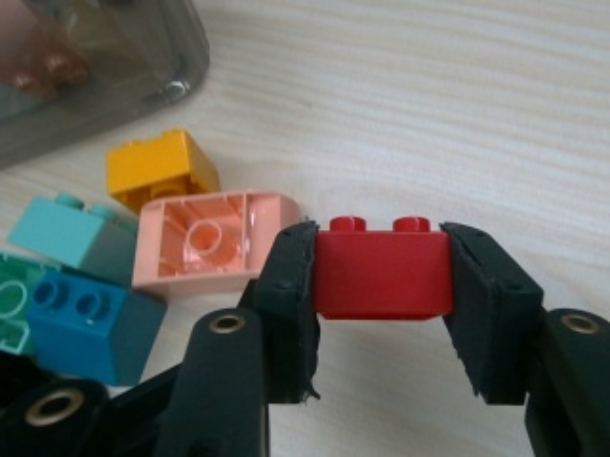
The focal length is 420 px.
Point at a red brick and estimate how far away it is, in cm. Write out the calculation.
Location: (380, 273)
Edges: (383, 231), (383, 318)
Apparent span = 318 - 231 = 87 px
Actual span: about 2.0 cm
Distance from the camera = focal length * actual span / apparent span = 420 * 2.0 / 87 = 9.7 cm
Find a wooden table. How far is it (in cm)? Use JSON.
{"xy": [559, 115], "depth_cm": 17.8}
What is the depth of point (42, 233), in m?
0.14
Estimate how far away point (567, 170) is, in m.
0.17
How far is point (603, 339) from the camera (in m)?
0.07
